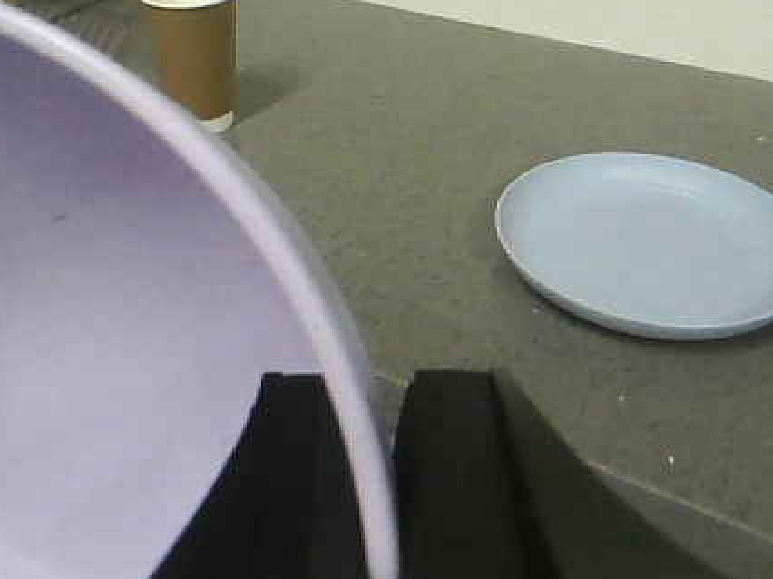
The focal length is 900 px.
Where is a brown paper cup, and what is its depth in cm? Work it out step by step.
Location: (189, 4)
Edge pixels: (157, 51), (235, 53)
Span in the image = √((235 − 157)² + (53 − 51)²) = 78 px
Physical span ≈ 7.0 cm
Depth = focal length × physical span / span in the image = 900 × 7.0 / 78 = 80.8 cm
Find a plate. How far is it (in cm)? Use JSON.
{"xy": [657, 245], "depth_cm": 67.3}
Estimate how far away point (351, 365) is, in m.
0.096
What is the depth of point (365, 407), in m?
0.095
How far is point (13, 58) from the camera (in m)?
0.125
